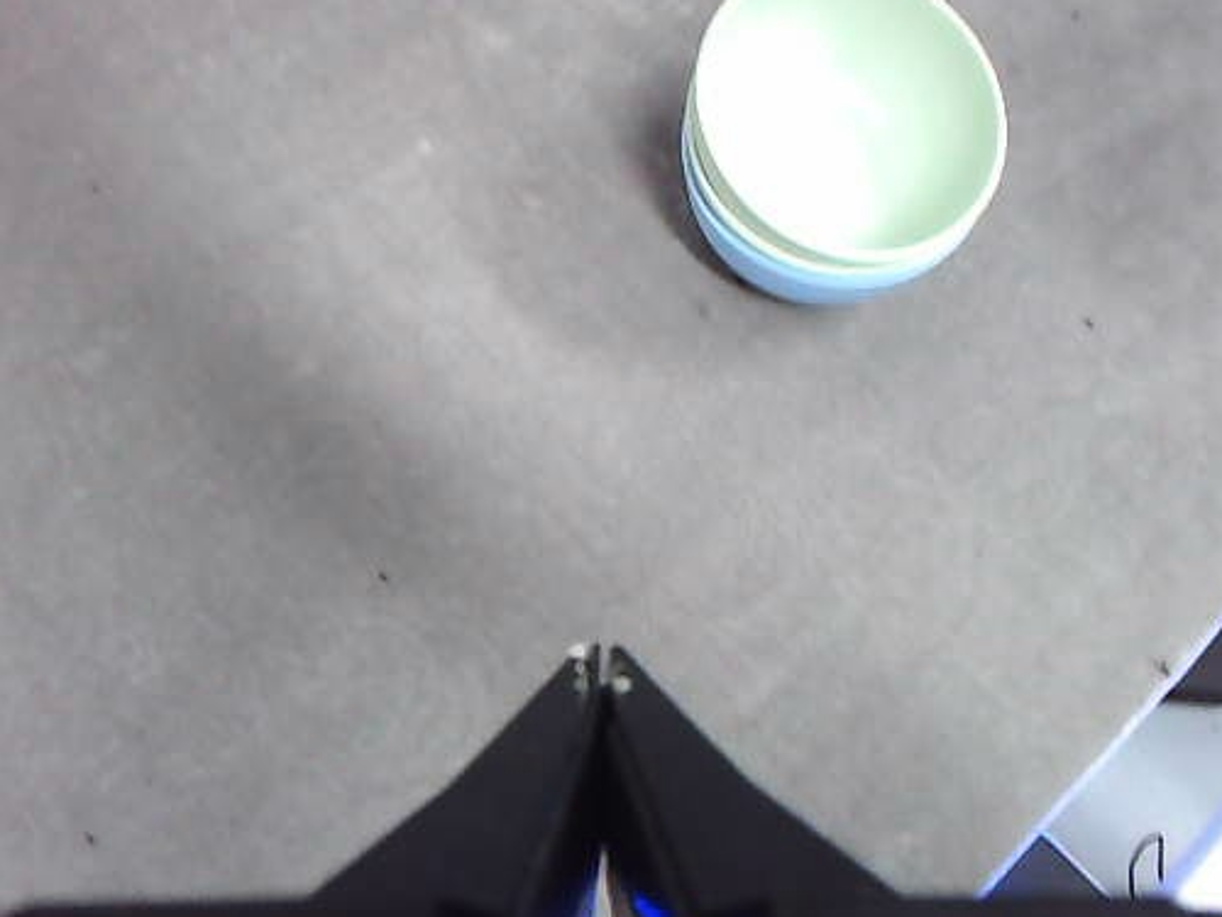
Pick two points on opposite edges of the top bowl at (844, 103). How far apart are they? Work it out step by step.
Physical span ≈ 14.2 cm
Opposite edges: (696, 60), (1002, 162)
Apparent span = sqrt((1002 - 696)^2 + (162 - 60)^2) = 323 px
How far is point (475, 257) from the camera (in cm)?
53.4
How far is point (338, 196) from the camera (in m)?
0.543
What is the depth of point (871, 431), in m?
0.509
